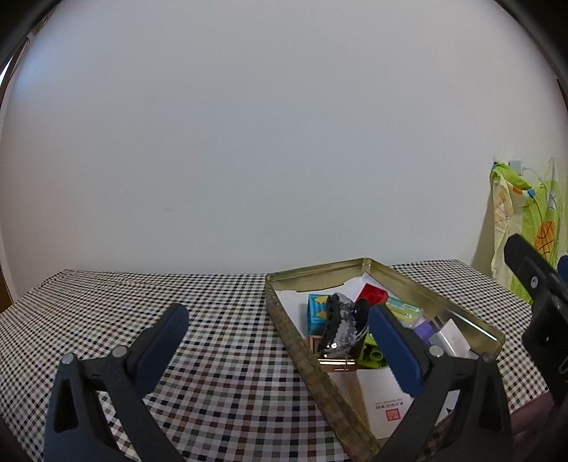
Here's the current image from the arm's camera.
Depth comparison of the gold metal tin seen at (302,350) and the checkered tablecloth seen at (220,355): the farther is the checkered tablecloth.
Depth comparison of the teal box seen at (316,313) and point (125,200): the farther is point (125,200).
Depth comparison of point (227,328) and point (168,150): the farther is point (168,150).
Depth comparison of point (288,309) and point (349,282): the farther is point (349,282).
